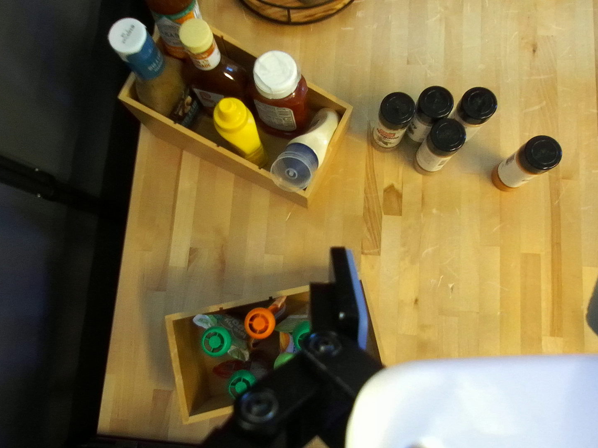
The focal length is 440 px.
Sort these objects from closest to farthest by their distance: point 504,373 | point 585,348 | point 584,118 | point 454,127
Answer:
point 504,373, point 454,127, point 585,348, point 584,118

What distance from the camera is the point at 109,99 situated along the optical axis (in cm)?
88.0

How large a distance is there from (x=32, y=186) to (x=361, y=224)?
0.51 meters

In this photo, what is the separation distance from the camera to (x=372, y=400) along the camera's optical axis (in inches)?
2.97

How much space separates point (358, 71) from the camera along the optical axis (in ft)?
2.25

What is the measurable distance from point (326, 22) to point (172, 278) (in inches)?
18.40

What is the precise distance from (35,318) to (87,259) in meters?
0.16

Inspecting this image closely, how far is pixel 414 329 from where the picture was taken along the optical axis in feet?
2.01

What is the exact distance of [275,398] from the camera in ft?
0.32

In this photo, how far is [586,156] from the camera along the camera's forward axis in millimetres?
649

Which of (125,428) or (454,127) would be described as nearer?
(454,127)

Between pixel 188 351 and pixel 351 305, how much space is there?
469mm

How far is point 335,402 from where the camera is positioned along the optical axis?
10.1cm

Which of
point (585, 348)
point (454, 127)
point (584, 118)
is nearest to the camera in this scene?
point (454, 127)

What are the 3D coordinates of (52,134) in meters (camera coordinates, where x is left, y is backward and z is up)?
(0.412, -0.729, 0.150)

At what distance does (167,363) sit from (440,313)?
0.39 metres

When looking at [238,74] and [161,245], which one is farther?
[161,245]

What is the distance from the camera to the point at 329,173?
659mm

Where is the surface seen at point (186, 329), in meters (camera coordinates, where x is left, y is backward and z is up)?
(0.139, -0.537, -0.131)

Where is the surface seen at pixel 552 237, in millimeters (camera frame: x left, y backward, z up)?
(-362, -628, -19)

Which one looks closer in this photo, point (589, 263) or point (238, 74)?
point (238, 74)

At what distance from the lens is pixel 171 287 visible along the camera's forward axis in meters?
0.64
